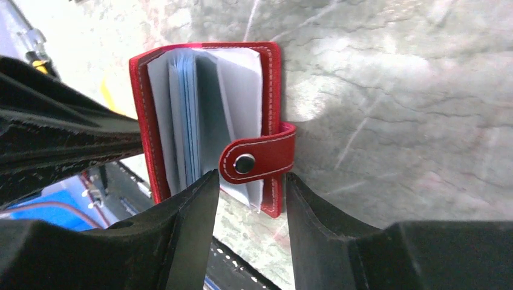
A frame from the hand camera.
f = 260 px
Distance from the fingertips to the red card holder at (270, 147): 3.0 centimeters.
